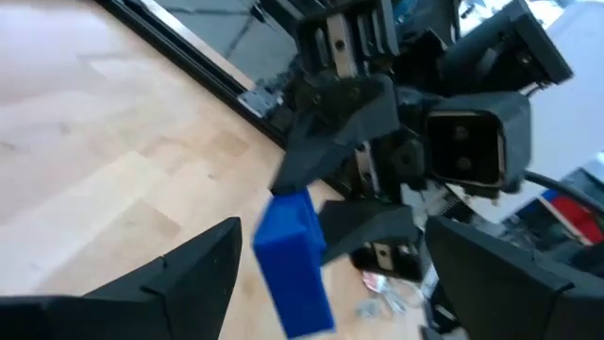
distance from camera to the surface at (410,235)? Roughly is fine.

I'd estimate 18 cm.

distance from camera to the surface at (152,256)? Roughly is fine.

I'd estimate 26 cm.

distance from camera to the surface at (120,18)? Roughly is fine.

I'd estimate 49 cm.

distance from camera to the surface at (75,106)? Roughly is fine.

I'd estimate 32 cm.

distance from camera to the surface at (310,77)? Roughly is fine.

I'd estimate 19 cm.

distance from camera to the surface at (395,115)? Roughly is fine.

I'd estimate 16 cm.

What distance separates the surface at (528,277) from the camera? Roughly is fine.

Roughly 6 cm.

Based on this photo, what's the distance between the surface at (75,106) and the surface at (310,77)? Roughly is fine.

Best guess: 28 cm.

